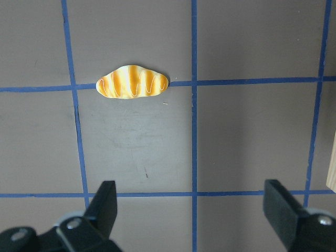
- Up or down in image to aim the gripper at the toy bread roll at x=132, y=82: up
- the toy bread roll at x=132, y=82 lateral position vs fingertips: left 9.1 cm
